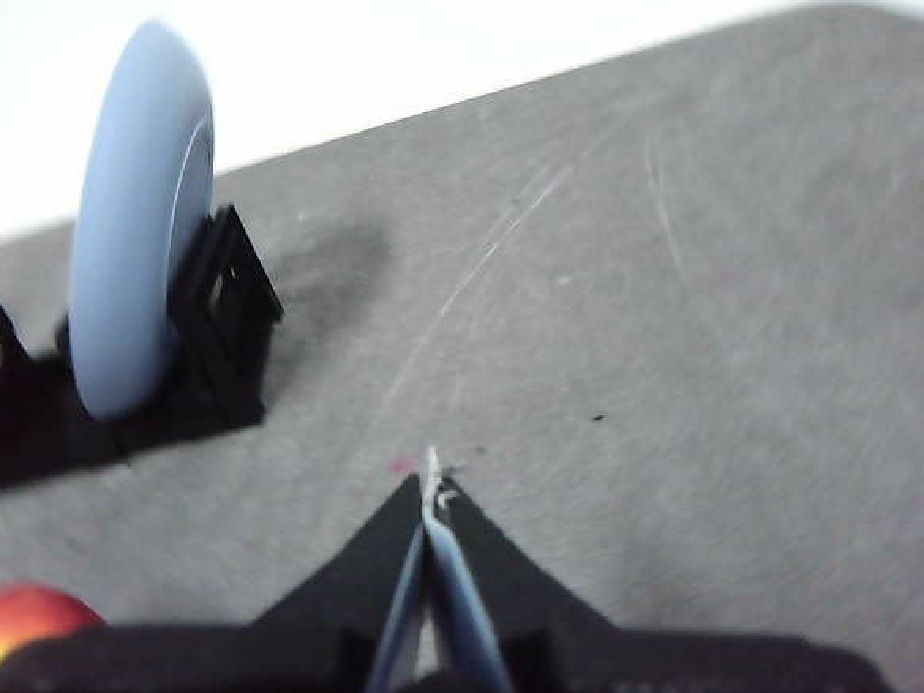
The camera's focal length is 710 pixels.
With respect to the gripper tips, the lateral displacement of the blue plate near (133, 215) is 12.3 cm left.
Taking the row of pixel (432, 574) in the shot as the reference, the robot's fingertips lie above it.
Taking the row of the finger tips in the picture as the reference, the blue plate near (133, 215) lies above it.
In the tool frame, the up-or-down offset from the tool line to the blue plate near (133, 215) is 1.9 cm up.
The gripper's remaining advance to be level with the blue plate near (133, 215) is 18.3 cm.
